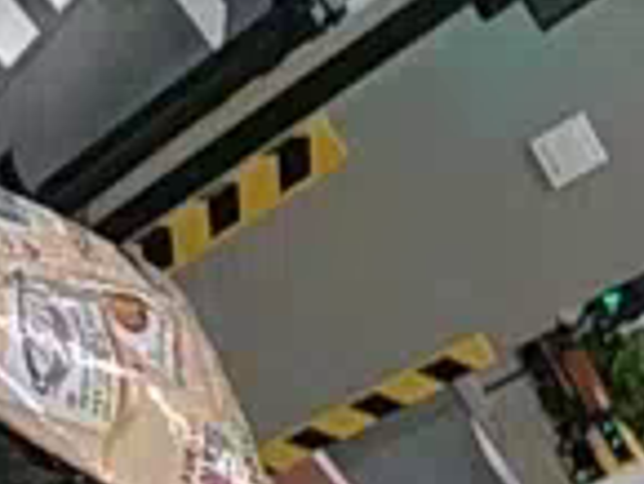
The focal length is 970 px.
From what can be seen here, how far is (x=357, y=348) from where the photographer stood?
2378 millimetres

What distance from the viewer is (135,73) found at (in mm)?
4351

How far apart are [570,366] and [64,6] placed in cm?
575.4

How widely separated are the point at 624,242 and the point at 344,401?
0.72 meters

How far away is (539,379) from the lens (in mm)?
8387

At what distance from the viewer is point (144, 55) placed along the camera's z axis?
15.468 feet

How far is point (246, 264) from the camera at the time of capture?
2.30 m

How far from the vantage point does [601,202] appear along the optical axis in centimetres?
227.8

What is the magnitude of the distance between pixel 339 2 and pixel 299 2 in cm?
1271.7

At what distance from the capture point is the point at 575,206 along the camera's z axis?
2278 mm

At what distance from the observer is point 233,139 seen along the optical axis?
137.2 cm

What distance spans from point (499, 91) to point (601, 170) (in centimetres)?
28.8

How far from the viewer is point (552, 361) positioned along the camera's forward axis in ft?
27.36

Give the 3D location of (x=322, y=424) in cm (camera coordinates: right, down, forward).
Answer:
(-0.8, 45.8, 245.1)

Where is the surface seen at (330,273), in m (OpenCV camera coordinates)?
(0.010, 0.074, 2.302)

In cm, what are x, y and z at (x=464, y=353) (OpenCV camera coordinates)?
(32.2, 26.8, 240.5)
